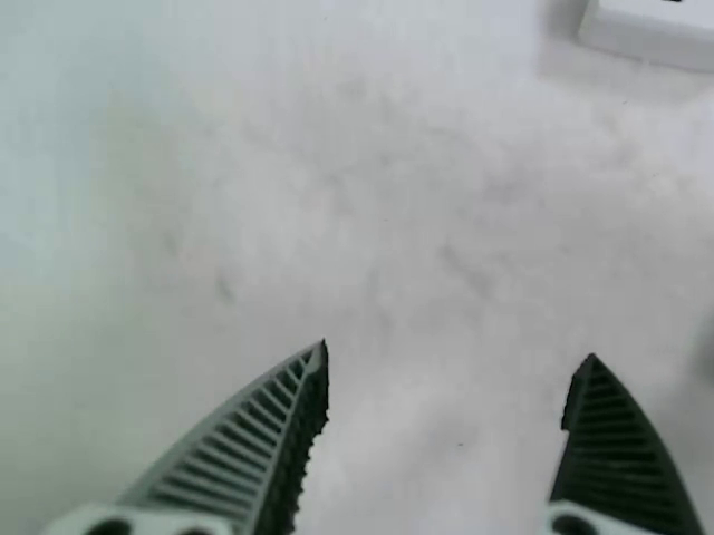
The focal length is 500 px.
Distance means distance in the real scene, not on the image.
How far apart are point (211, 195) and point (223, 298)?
0.120 ft

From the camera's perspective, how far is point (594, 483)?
8.3 cm

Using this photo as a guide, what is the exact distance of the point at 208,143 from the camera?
0.589ft

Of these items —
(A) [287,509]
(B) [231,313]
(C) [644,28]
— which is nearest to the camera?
(A) [287,509]

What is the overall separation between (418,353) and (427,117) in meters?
0.078

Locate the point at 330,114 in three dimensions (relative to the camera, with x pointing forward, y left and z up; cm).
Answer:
(17.3, 0.9, 5.3)

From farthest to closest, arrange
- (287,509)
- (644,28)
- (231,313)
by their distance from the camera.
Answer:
1. (231,313)
2. (644,28)
3. (287,509)

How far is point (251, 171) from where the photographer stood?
0.577 feet

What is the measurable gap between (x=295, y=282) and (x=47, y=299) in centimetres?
9.4

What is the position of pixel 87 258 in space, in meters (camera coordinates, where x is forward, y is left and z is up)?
(0.183, 0.098, 0.004)

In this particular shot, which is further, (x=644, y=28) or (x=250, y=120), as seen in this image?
(x=250, y=120)

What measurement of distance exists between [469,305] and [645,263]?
53 millimetres

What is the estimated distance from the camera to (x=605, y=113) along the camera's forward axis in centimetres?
15.8

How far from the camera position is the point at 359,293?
0.543 feet

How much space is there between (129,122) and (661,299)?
0.188 m

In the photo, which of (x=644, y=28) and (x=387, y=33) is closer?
(x=644, y=28)

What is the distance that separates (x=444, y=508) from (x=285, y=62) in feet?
0.514

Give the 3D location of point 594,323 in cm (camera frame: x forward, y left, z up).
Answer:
(15.3, -7.1, -1.7)

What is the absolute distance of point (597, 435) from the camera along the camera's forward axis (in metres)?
0.092

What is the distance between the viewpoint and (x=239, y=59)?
181 mm

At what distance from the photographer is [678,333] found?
149 millimetres

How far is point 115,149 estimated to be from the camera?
0.609 ft

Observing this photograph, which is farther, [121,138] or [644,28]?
[121,138]
